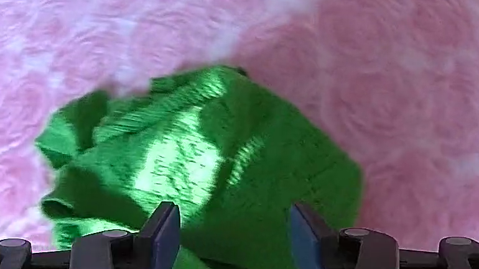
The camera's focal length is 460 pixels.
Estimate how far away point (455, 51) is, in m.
0.571
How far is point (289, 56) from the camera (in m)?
0.611
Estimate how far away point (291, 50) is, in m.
0.615
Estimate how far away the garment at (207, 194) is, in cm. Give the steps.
Physical size ≈ 32.6 cm
Edges: (46, 213), (361, 177)
Apparent size = √((361 − 46)² + (213 − 177)²) = 317 px
Depth = focal length × physical size / apparent size = 460 × 32.6 / 317 = 47.3 cm
